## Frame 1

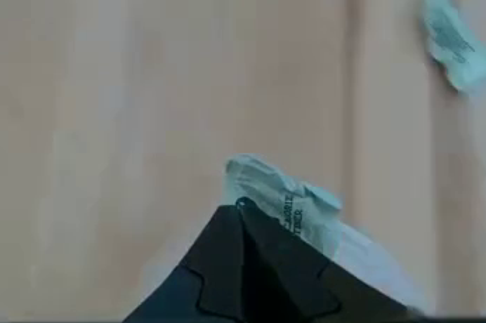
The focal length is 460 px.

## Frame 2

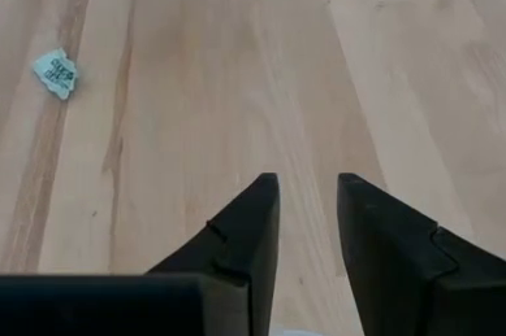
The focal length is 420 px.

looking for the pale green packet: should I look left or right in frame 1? right
